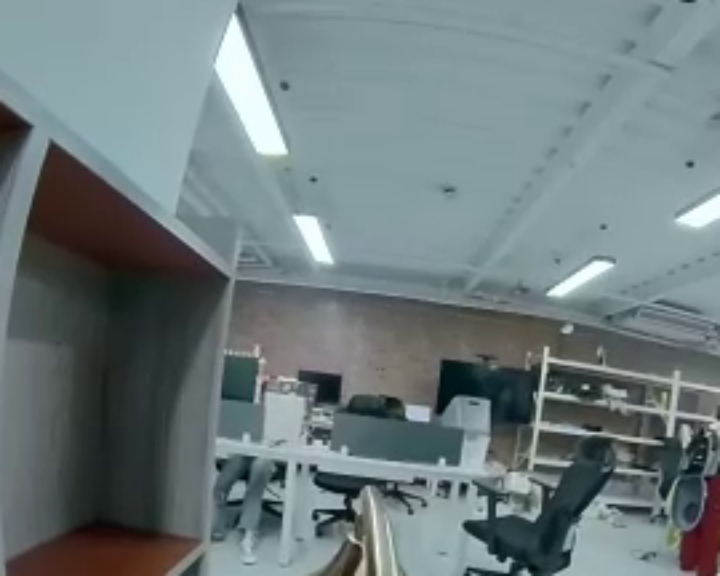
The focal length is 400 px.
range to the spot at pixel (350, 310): 496.0 cm.
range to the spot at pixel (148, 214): 26.5 cm.
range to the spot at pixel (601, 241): 371.0 cm.
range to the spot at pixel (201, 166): 346.0 cm.
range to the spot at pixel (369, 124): 279.8 cm.
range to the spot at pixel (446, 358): 477.9 cm.
